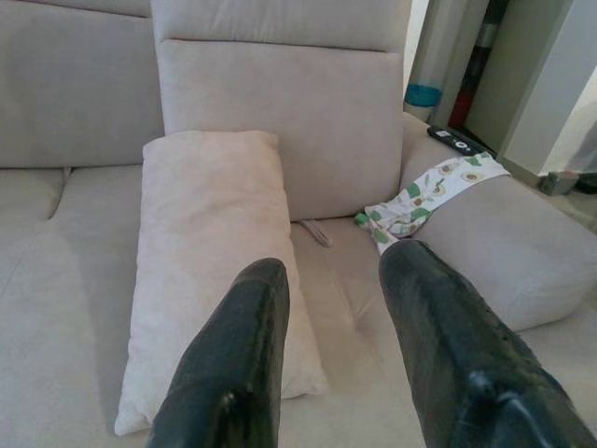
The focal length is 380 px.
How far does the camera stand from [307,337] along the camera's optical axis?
558 mm

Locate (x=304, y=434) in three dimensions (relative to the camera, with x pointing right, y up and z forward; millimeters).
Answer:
(5, -286, 522)

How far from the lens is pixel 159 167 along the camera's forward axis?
2.377ft

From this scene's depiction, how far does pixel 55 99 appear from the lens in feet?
3.213

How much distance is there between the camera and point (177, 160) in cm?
72.5

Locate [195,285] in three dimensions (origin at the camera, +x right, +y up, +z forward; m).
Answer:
(-0.153, -0.088, 0.556)

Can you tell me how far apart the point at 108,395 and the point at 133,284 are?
0.731 feet

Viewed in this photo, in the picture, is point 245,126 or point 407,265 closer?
point 407,265

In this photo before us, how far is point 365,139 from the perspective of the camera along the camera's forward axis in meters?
0.926

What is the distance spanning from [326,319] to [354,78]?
0.553 m

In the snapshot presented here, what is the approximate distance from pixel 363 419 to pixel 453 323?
1.811ft

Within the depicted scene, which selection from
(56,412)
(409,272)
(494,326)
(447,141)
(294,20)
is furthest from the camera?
(447,141)

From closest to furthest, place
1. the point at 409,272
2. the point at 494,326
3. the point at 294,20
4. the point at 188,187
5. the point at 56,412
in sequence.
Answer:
the point at 494,326, the point at 409,272, the point at 56,412, the point at 188,187, the point at 294,20

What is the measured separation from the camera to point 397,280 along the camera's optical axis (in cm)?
9.1

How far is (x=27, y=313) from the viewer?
2.057 ft

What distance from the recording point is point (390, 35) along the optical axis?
2.929ft

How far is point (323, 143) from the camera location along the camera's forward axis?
35.18 inches

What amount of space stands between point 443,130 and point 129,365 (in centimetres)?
93.0

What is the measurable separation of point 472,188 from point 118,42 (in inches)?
37.29

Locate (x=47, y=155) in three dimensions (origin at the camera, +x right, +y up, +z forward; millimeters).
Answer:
(-681, 186, 1023)

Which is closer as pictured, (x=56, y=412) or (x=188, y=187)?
(x=56, y=412)

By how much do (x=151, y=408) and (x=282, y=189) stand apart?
1.425 ft

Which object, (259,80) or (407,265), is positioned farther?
(259,80)
